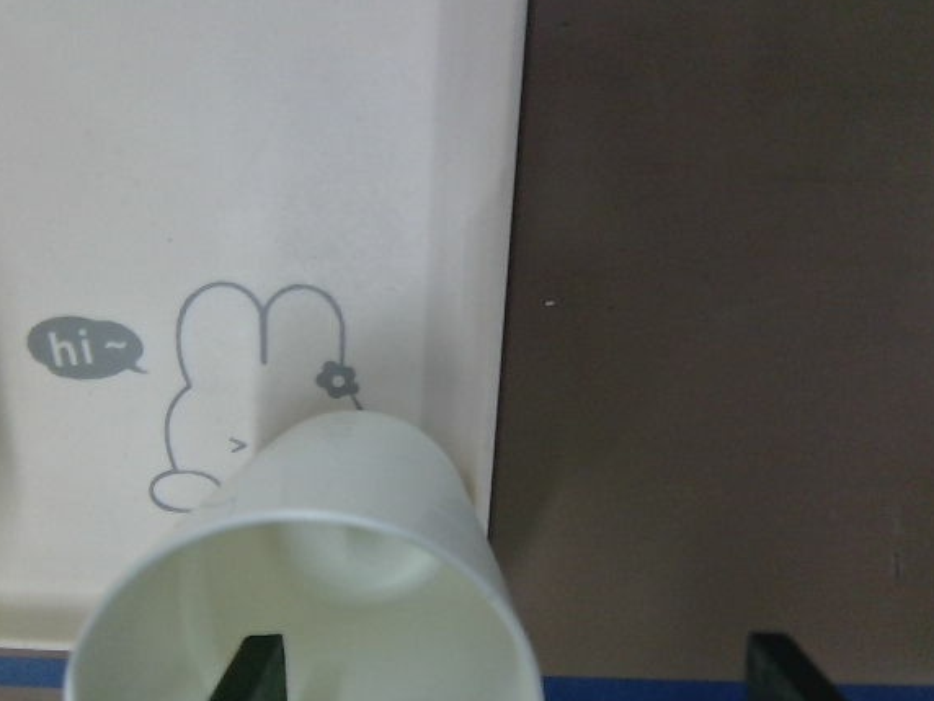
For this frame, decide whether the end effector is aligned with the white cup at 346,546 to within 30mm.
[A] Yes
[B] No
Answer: [B]
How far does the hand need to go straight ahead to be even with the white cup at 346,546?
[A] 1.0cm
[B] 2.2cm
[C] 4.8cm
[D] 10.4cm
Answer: [C]
